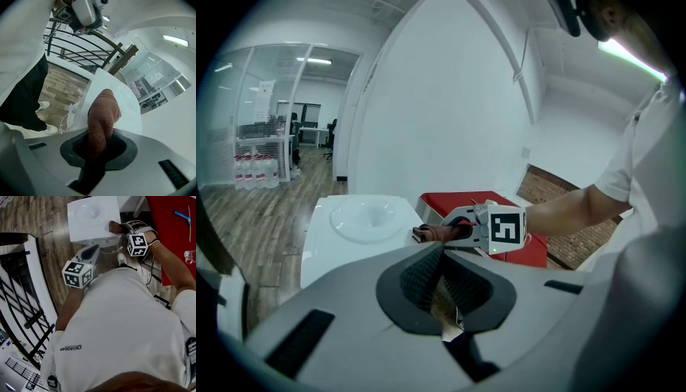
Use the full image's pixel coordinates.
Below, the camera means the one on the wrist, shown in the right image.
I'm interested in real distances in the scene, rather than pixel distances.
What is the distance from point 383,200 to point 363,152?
0.248m

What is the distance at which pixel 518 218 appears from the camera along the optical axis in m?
0.169

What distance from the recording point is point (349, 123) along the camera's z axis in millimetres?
1433

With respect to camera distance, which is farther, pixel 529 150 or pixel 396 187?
pixel 529 150

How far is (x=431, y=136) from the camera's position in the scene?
57.9 cm

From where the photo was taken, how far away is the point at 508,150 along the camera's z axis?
1.311 metres

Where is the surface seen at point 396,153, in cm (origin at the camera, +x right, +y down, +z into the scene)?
(-20.7, -17.9, 50.9)

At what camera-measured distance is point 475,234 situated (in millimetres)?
242

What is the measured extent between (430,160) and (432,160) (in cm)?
1.1

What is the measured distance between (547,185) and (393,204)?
2453 millimetres

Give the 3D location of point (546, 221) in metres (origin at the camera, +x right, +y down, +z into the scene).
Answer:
(0.263, 0.072, 0.227)

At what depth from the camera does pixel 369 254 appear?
0.602ft

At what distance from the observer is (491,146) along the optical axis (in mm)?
1003

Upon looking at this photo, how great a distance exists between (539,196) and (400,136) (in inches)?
94.54

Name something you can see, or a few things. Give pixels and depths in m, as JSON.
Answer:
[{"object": "dispenser", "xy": [361, 225], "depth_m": 0.225}]

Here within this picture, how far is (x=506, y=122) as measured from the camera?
0.992 metres

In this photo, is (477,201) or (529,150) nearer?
(477,201)

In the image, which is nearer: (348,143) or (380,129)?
(380,129)
